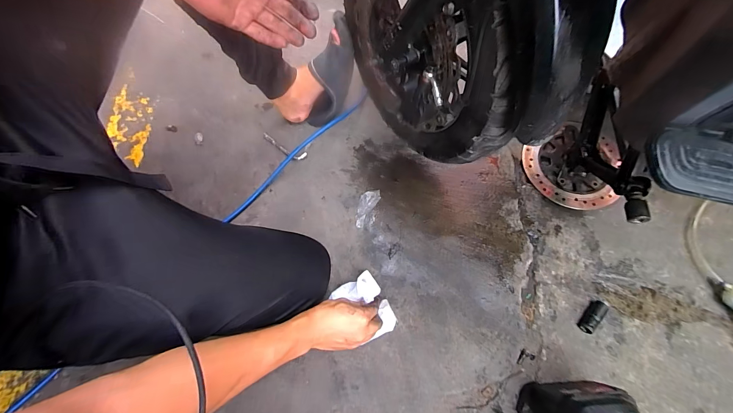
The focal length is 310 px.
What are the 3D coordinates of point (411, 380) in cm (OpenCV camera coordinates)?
(7.6, 29.7, 53.4)

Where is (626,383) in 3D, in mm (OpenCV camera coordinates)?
(436, 295, 525)

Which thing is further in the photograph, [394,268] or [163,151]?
[163,151]

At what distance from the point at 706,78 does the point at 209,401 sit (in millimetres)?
577

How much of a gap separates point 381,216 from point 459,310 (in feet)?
0.762

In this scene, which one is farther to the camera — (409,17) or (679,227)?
(679,227)

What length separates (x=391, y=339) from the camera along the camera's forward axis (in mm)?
564

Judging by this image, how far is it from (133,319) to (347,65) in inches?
21.35

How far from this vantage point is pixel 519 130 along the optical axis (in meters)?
0.381

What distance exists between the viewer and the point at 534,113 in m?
0.352

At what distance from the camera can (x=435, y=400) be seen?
0.524 m

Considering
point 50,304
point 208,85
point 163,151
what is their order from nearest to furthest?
point 50,304
point 163,151
point 208,85

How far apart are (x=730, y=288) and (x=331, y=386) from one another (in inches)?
28.21

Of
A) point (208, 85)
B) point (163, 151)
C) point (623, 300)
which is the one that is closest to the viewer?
point (623, 300)

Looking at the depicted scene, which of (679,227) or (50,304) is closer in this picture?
(50,304)

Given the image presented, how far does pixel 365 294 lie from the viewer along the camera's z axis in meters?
0.565

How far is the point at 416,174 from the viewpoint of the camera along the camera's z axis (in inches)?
26.80

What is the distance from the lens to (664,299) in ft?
1.875

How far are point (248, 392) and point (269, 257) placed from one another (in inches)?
9.88

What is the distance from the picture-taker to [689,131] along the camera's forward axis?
1.137ft

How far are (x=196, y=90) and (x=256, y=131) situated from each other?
211 millimetres

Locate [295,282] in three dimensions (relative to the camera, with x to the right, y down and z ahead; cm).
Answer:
(-11.3, 12.1, 49.9)

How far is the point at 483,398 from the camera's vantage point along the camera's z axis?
53.0 centimetres
